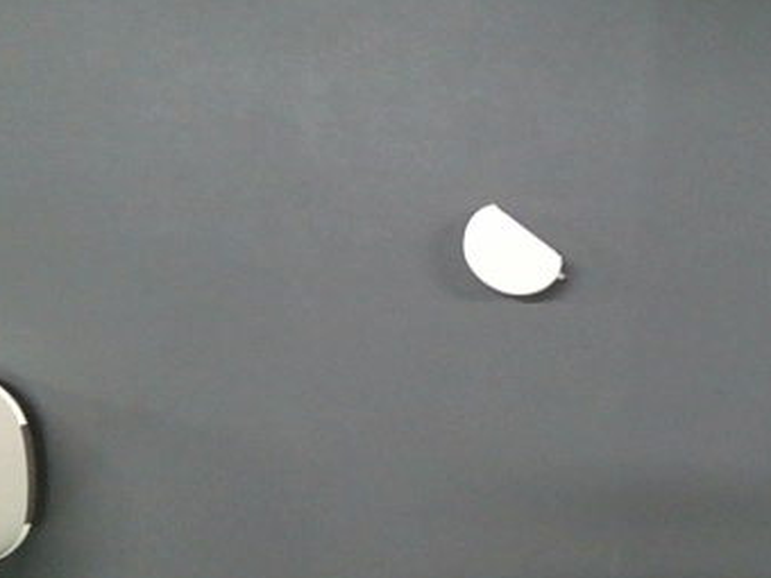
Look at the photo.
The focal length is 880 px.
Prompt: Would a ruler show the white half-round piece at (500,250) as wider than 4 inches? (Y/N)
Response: N

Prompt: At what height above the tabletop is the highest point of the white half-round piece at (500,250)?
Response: It reaches 1.2 inches.

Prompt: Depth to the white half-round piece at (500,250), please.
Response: Maybe 21.4 inches.

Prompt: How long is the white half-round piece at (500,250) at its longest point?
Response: I'd put the white half-round piece at (500,250) at 2.5 inches.

